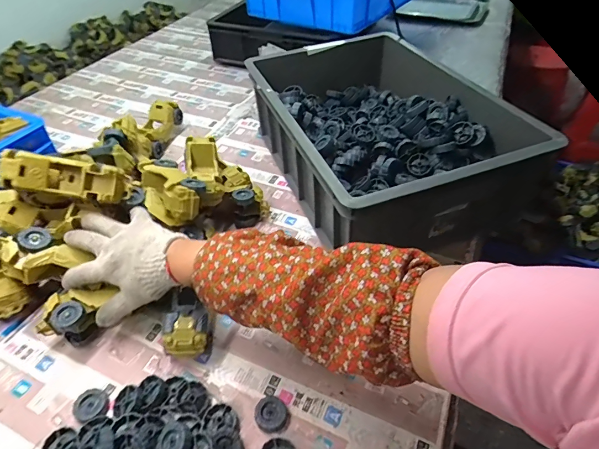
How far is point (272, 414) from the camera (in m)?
0.440
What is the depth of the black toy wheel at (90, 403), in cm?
45.7
